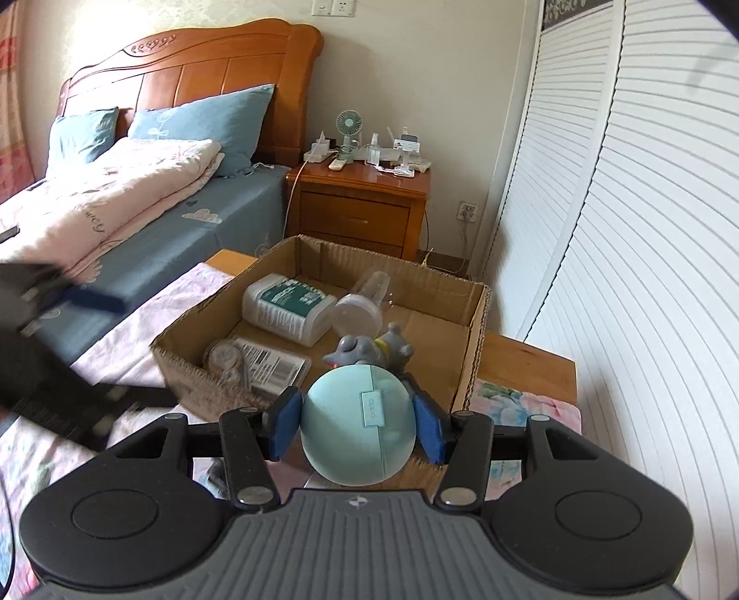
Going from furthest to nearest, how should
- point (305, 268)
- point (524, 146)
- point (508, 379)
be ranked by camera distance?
point (524, 146)
point (305, 268)
point (508, 379)

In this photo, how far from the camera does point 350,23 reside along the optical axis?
3.307 ft

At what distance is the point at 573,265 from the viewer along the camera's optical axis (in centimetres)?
58.3

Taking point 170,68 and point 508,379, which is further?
point 170,68

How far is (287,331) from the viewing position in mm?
338

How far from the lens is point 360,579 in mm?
38

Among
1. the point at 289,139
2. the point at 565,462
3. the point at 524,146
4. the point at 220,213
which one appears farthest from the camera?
the point at 289,139

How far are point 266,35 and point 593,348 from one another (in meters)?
1.495

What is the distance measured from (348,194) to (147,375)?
918 mm

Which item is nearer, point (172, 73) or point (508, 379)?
point (508, 379)

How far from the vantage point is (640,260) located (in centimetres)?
36.0

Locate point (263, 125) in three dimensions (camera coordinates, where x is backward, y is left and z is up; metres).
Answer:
(-1.161, 0.367, 0.745)

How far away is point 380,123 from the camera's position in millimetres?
1260

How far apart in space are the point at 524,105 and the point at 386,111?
56.6 cm

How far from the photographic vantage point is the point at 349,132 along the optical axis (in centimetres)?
115.9

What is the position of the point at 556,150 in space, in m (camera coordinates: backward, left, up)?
(-0.753, -0.550, 0.458)

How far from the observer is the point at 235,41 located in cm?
102.2

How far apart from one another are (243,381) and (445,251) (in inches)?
56.00

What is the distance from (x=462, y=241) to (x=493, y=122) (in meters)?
0.574

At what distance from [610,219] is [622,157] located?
11.5 cm

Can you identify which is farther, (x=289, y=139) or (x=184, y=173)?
(x=289, y=139)

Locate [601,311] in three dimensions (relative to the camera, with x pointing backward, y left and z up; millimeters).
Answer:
(-460, -399, 7)

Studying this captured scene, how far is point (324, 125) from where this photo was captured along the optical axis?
1287mm
